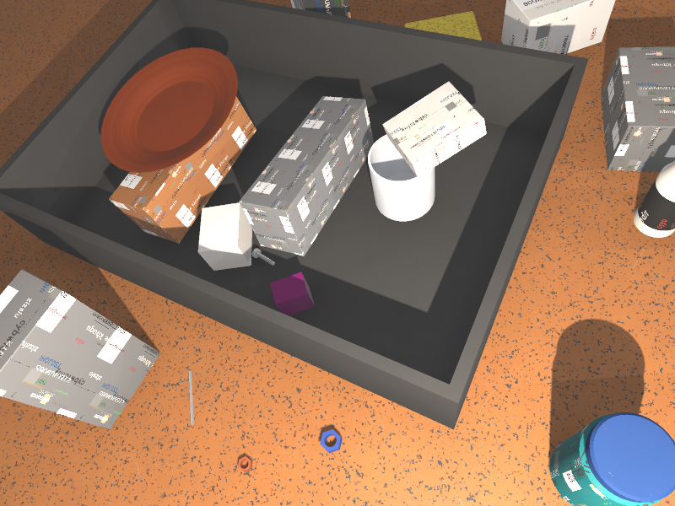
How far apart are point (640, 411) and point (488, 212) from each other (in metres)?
0.26

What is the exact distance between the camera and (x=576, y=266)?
0.56 m

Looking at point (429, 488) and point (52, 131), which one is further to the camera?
point (52, 131)

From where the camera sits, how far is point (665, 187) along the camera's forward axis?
19.59 inches

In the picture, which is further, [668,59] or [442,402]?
[668,59]

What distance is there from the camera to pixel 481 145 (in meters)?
0.65

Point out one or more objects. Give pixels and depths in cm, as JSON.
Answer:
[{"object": "block", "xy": [292, 294], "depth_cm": 55.4}, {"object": "mug", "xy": [402, 193], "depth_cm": 56.8}, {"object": "box", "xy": [67, 354], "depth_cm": 46.6}]

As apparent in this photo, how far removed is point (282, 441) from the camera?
521 mm

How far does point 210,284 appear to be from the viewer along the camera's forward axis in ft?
1.59

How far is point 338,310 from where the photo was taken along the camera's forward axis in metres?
0.58

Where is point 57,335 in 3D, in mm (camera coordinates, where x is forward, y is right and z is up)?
(449, -251, -74)

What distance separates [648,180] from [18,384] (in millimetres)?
691

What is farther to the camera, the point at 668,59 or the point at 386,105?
the point at 386,105

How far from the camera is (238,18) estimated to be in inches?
28.40

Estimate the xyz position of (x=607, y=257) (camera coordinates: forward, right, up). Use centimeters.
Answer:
(55.5, 29.9, -0.5)

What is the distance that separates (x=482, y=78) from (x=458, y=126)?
129mm

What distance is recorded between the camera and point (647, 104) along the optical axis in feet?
1.81

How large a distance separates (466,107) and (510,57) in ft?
0.32
